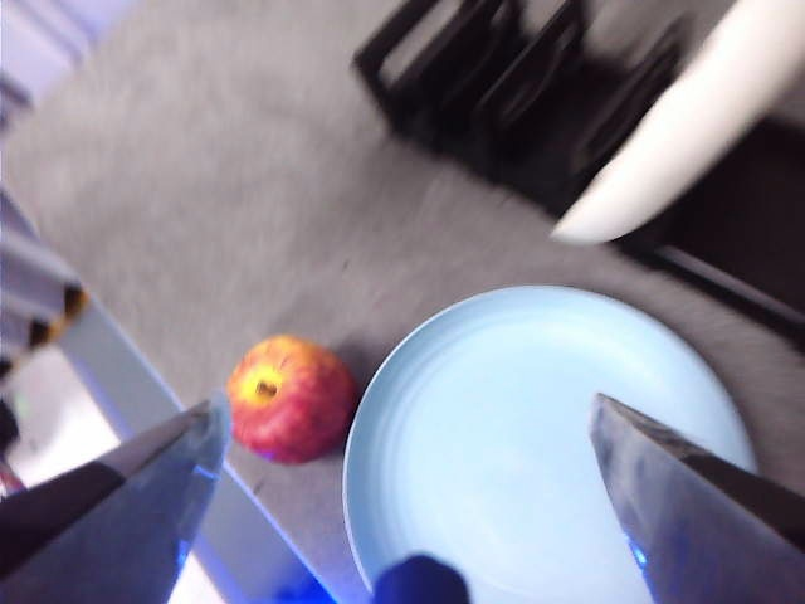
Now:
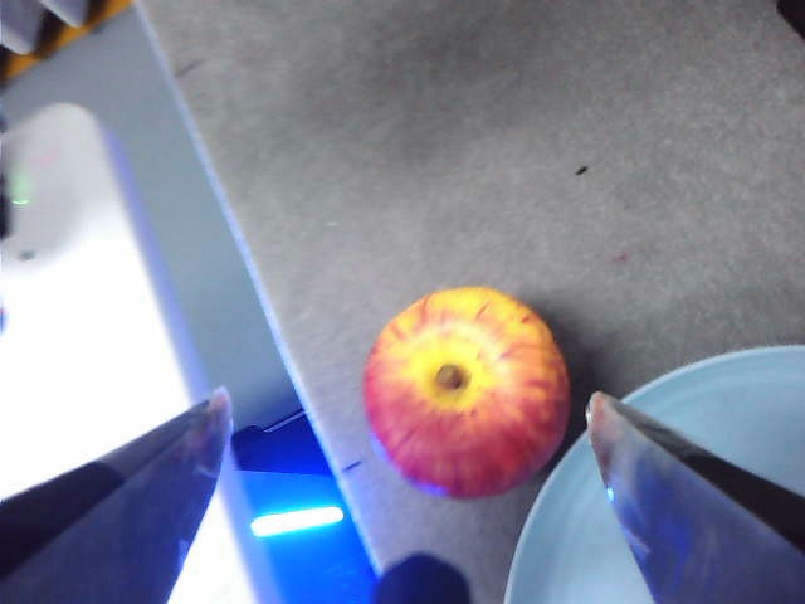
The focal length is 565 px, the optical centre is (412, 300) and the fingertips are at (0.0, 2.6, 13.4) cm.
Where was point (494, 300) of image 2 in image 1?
[276, 341]
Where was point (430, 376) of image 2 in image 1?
[253, 391]
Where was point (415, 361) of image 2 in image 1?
[244, 387]
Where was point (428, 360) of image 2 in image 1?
[250, 384]
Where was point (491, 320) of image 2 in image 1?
[274, 351]
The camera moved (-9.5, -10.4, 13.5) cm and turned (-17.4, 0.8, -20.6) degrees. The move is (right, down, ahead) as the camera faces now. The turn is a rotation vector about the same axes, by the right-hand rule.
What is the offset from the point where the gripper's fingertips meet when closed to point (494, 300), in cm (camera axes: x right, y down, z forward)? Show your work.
Same point in image 1: (276, 341)
Lens distortion: small
Without the rotation = (276, 341) rotated by (17.4, -0.8, 20.6) degrees = (288, 116)
Shift in x = 288 - 494 = -206 px
Pixels from centre = 288 - 412 = -124 px
Depth = (focal length · move right - pixels from centre · move ahead) / shift = (565 · (-9.5) - (-124) · 13.5) / (-206) = (-5367.5 - (-1674)) / (-206) = -3693.5 / (-206) = 17.9 cm
Right of the camera = (x - centre x) · depth / focal length = (494 - 412) · 17.9 / 565 = 2.6 cm
Down from the camera = (y - centre y) · depth / focal length = (300 - 300) · 17.9 / 565 = 0.0 cm
Offset = (right, down, depth) - fingertips = (2.6, 0.0, 17.9) - (0.0, 2.6, 13.4) = (2.6, -2.6, 4.5) cm
Between the fingers? no
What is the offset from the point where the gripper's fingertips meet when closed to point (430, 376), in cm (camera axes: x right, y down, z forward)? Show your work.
Same point in image 1: (253, 391)
Lens distortion: small
Without the rotation = (253, 391) rotated by (17.4, -0.8, 20.6) degrees = (251, 157)
Shift in y = 157 - 376 = -219 px
Pixels from centre = 157 - 300 = -143 px
Depth = (focal length · move down - pixels from centre · move ahead) / shift = (565 · (-10.4) - (-143) · 13.5) / (-219) = (-5876 - (-1930.5)) / (-219) = -3945.5 / (-219) = 18.0 cm
Right of the camera = (x - centre x) · depth / focal length = (430 - 412) · 18.0 / 565 = 0.6 cm
Down from the camera = (y - centre y) · depth / focal length = (376 - 300) · 18.0 / 565 = 2.4 cm
Offset = (right, down, depth) - fingertips = (0.6, 2.4, 18.0) - (0.0, 2.6, 13.4) = (0.6, -0.2, 4.6) cm
Between the fingers? no
